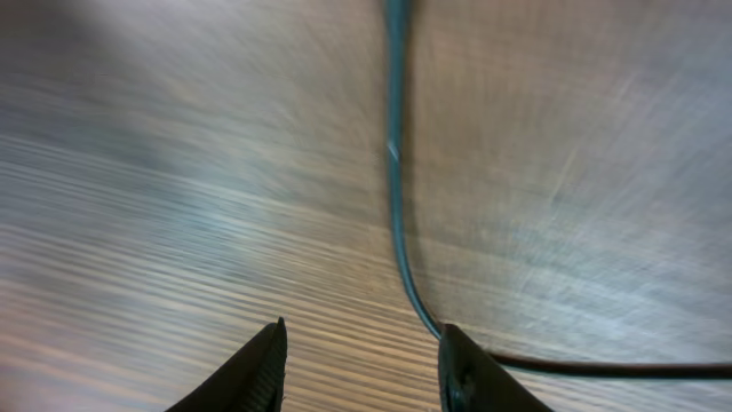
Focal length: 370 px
In this image, the depth of the spot at x=407, y=389 is roughly 17 centimetres.
The range from the camera to the charger located at x=395, y=206 is 12 centimetres.
Measured from the camera, the spot at x=447, y=309 sits behind the spot at x=634, y=173 by 4 centimetres.
Relative to the camera, the spot at x=85, y=347 sits at a depth of 20 centimetres.
The distance from the camera to the spot at x=178, y=335 is 18 centimetres.
